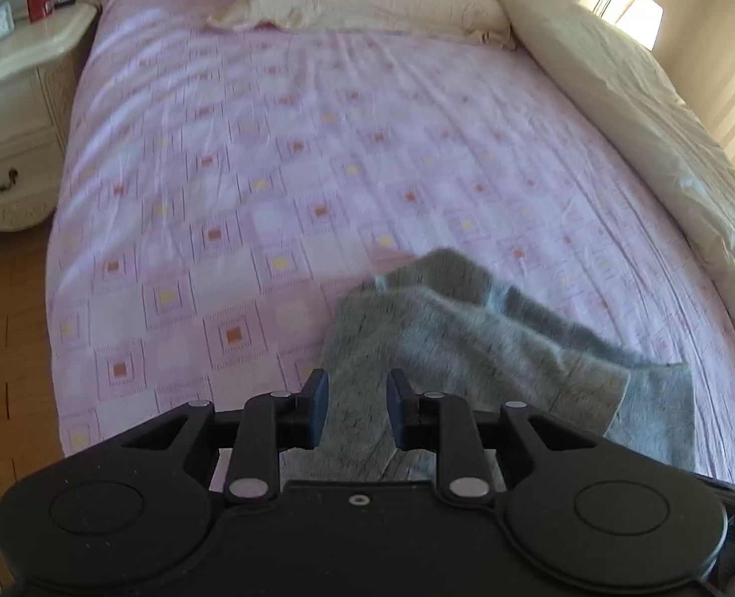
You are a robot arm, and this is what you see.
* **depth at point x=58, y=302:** 20.7 centimeters.
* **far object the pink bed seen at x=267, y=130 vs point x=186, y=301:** The pink bed seen at x=267, y=130.
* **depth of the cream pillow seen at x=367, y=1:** 50.5 centimeters.
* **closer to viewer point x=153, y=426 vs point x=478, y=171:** Point x=153, y=426.
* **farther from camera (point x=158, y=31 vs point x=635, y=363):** Point x=158, y=31.
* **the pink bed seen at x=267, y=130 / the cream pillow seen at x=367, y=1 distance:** 41.4 centimeters.
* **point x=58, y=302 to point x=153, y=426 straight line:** 22.1 centimeters.
